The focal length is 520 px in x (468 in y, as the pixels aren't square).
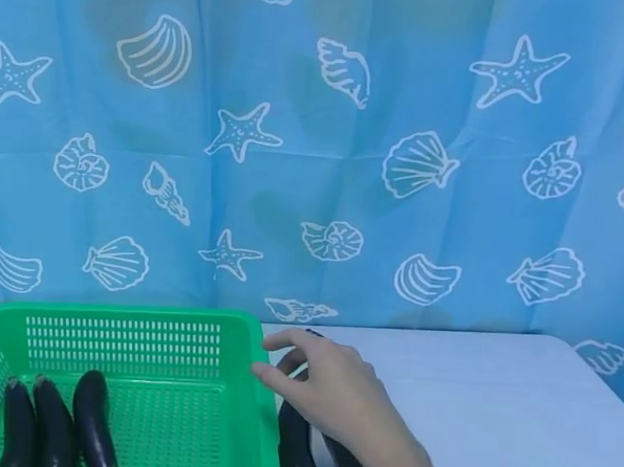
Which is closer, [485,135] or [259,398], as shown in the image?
[259,398]

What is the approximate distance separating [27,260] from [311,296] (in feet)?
1.382

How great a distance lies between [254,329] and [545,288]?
0.440 meters

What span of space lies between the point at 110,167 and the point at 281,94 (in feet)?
0.813

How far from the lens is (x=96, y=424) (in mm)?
562

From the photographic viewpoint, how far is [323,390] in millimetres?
447

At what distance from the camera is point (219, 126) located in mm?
629

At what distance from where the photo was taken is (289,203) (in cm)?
71.4

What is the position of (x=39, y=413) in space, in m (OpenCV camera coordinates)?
(-0.305, 0.231, 0.562)

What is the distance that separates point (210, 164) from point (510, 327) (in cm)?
52.7

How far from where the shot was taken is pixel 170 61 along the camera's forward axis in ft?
1.892

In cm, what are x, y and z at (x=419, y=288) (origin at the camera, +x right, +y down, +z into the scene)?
(14.3, 8.3, 81.8)

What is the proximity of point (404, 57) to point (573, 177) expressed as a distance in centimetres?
29.1

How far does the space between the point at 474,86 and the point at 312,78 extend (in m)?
0.194

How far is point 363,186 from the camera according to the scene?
0.707 meters

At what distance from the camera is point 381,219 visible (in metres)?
0.746

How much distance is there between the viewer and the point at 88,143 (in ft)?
2.058

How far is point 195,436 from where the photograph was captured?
60.7 centimetres

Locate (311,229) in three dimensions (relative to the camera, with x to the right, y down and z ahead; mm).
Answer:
(-2, -6, 732)
